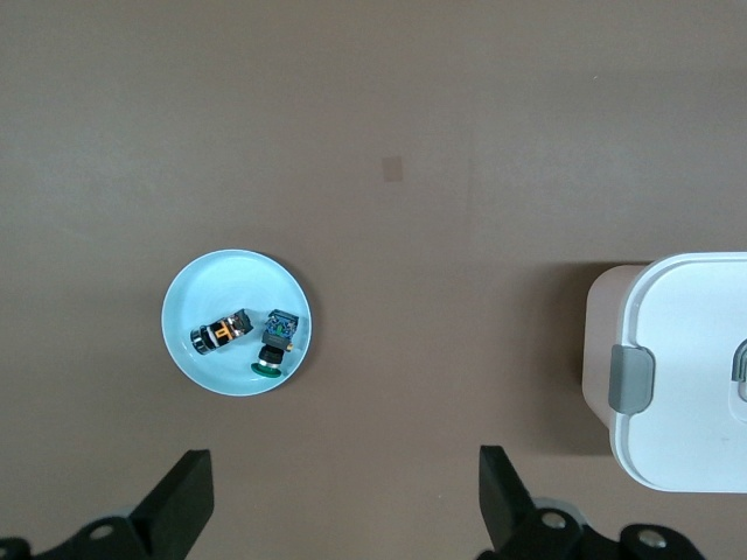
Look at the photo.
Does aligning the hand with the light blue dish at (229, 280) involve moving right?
no

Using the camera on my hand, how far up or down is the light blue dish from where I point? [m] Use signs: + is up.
+0.032

